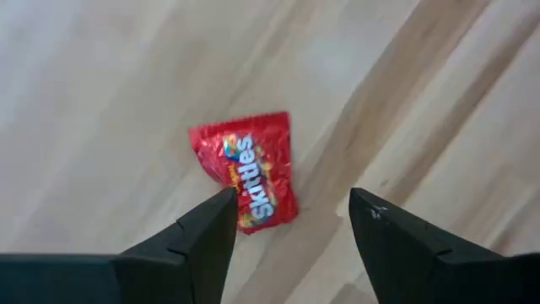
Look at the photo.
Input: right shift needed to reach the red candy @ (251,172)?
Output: No
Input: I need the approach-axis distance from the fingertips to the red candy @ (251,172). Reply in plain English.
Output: To be level with the red candy @ (251,172), the gripper must still advance 2.9 in.
